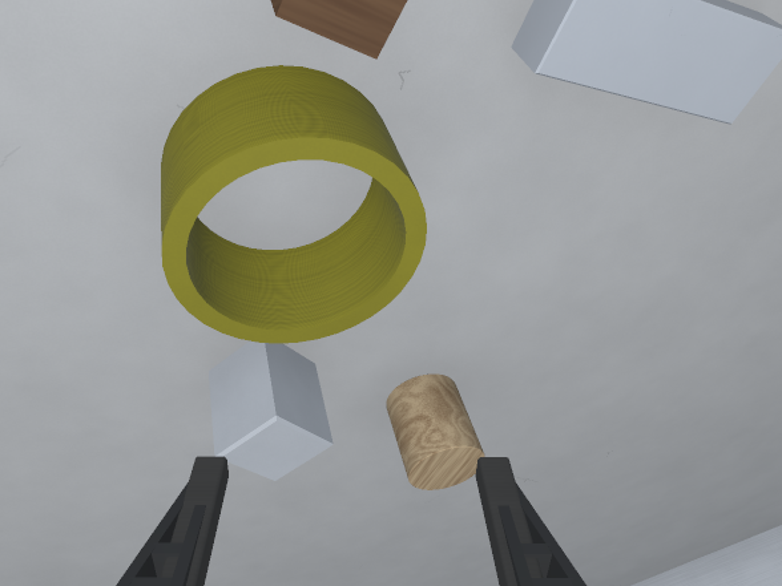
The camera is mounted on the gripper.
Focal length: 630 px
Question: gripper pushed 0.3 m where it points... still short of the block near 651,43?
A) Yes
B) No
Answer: B

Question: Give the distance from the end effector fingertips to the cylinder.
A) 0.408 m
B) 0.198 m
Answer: B

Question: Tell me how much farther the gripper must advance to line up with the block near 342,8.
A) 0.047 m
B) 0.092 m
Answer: B

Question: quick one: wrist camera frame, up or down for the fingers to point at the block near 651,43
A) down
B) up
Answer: B

